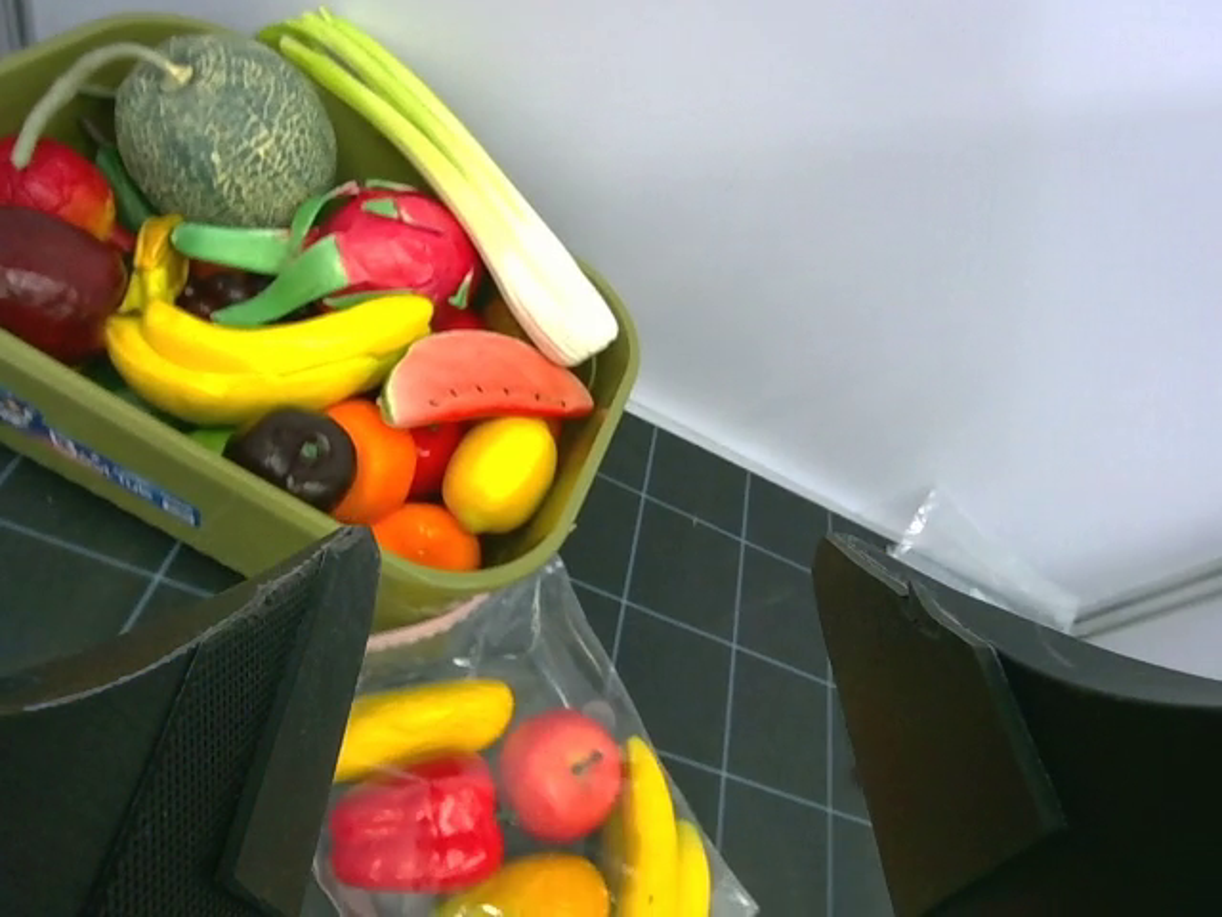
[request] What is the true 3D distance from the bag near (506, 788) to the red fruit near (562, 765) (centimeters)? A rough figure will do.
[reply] 3 centimeters
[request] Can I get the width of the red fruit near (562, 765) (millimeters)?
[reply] 74 millimeters
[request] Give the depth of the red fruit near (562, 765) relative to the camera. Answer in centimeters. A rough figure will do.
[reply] 45 centimeters
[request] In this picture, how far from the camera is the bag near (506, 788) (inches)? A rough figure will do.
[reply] 17 inches
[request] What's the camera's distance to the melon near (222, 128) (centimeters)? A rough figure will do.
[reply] 41 centimeters
